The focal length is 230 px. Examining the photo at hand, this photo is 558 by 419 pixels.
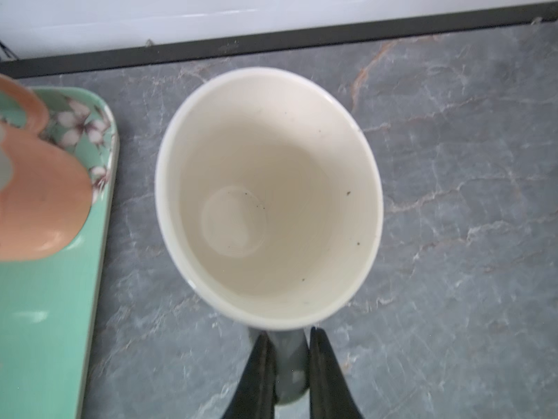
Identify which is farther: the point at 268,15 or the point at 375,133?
the point at 268,15

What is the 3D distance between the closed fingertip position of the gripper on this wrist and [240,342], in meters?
0.109

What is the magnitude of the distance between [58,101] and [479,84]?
0.384 meters

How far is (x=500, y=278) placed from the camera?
0.601ft

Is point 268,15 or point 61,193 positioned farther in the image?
point 268,15

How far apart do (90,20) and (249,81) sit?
0.865ft

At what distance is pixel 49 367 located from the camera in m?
0.188

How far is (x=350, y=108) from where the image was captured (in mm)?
214

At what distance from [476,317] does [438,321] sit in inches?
1.22

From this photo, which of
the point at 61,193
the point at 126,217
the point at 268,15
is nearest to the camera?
the point at 61,193

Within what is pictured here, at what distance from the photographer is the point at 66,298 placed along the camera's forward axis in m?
0.195

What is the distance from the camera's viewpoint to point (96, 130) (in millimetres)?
217

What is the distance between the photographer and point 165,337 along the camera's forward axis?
190 millimetres

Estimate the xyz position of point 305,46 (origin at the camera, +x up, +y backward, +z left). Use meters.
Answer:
(0.159, -0.244, -0.028)

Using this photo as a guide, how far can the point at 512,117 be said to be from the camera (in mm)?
204

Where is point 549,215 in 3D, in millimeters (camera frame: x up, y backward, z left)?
(-5, -189, -234)

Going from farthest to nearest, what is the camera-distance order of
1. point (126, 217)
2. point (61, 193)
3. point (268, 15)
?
point (268, 15)
point (126, 217)
point (61, 193)

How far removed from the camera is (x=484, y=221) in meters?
0.191

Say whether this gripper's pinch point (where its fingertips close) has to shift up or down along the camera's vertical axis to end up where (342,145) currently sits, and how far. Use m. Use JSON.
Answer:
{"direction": "up", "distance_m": 0.073}

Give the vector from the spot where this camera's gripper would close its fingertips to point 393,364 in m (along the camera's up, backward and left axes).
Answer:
(-0.063, -0.083, -0.084)

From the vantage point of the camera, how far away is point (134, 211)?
20.8 centimetres

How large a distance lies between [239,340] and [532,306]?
23.9 cm

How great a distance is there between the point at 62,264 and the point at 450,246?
32.0 cm

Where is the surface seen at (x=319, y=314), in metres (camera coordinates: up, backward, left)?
(-0.030, -0.071, -0.013)

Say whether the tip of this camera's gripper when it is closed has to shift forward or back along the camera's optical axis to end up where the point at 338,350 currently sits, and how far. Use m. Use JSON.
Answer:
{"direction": "forward", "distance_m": 0.087}

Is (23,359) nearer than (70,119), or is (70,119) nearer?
(23,359)

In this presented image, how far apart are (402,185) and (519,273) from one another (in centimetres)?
11.5
